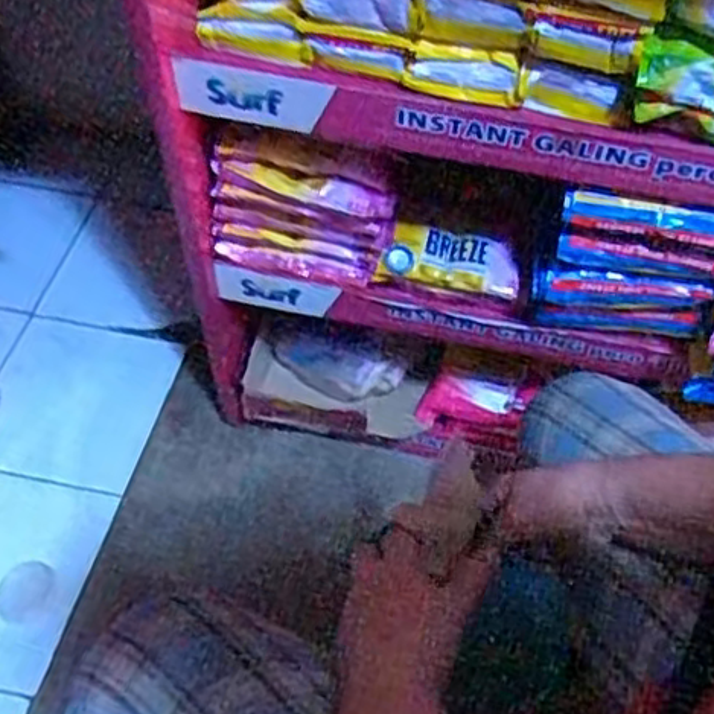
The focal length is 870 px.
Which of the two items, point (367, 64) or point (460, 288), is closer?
point (367, 64)

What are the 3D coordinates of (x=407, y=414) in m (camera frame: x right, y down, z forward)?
(0.058, 0.062, 0.975)

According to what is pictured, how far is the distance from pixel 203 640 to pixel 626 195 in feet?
1.31

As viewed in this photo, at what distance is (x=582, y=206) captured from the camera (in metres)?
0.61

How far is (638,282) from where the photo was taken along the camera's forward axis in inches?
26.30

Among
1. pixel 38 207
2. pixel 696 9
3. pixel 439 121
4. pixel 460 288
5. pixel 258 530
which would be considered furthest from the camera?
pixel 38 207

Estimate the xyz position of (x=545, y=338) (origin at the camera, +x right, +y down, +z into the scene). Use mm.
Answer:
(168, -17, 762)

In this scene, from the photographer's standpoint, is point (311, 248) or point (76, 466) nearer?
point (311, 248)

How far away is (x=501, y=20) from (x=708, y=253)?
0.767ft

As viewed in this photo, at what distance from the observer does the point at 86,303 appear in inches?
43.66

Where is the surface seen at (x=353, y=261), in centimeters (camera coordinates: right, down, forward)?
(-0.2, -8.5, 76.4)

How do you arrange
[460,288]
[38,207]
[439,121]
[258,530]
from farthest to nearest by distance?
1. [38,207]
2. [258,530]
3. [460,288]
4. [439,121]

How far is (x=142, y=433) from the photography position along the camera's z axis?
1014 millimetres

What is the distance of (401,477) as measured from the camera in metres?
0.99

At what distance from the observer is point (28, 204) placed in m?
1.09

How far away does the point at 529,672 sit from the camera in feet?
1.64

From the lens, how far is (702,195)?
23.00 inches

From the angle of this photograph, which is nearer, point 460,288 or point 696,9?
point 696,9

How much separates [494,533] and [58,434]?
2.023 feet

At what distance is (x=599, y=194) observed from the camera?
0.61 metres

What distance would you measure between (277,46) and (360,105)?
0.293ft

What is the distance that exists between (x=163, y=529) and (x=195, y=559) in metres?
0.05

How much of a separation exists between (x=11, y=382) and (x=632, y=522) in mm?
777
